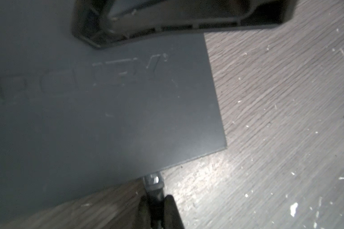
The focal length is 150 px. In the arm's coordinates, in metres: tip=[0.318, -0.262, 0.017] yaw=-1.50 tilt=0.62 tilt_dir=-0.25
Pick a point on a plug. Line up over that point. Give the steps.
Plug: at (153, 180)
Where the gripper would land: (153, 205)
Error right in the image ≈ -0.003 m
Error up in the image ≈ 0.017 m
Image right, in the arm's axes = (cos(yaw), sin(yaw)) = (cos(-1.50), sin(-1.50)) = (0.071, -0.997)
Image up, in the arm's axes = (-sin(yaw), cos(yaw)) = (0.997, 0.071)
Move = error right × image right + error up × image up = -0.003 × (0.071, -0.997) + 0.017 × (0.997, 0.071) = (0.017, 0.004) m
Goal = tip + move = (0.318, -0.262) + (0.017, 0.004) = (0.335, -0.258) m
Distance to move = √(0.017² + 0.004²) = 0.017 m
Already lined up (within 0.02 m)? 0.017 < 0.02, so yes
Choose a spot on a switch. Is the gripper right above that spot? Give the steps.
Switch: at (74, 107)
Where the gripper would land: (153, 205)
Error right in the image ≈ -0.044 m
Error up in the image ≈ 0.053 m
Image right, in the arm's axes = (cos(yaw), sin(yaw)) = (cos(-1.50), sin(-1.50)) = (0.071, -0.997)
Image up, in the arm's axes = (-sin(yaw), cos(yaw)) = (0.997, 0.071)
Move = error right × image right + error up × image up = -0.044 × (0.071, -0.997) + 0.053 × (0.997, 0.071) = (0.050, 0.048) m
Goal = tip + move = (0.318, -0.262) + (0.050, 0.048) = (0.368, -0.214) m
Distance to move = √(0.050² + 0.048²) = 0.069 m
Lined up (within 0.02 m)? 0.069 ≥ 0.02, so no
